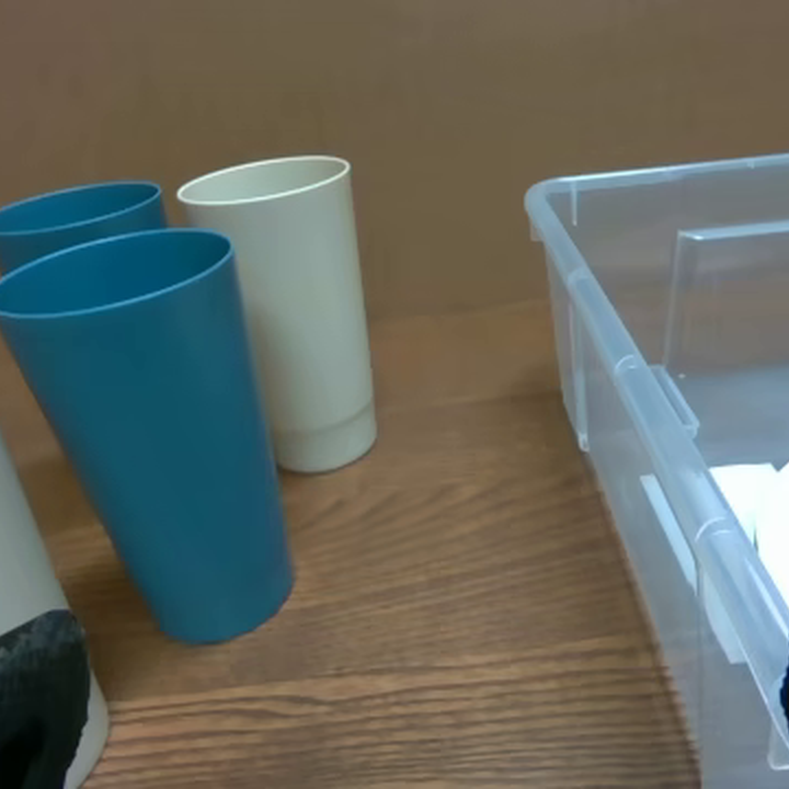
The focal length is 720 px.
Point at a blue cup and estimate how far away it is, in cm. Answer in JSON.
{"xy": [117, 314], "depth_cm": 23.1}
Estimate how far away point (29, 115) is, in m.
0.53
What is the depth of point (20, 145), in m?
0.54
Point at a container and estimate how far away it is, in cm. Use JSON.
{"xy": [783, 316], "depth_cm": 46.2}
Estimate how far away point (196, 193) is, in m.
0.37
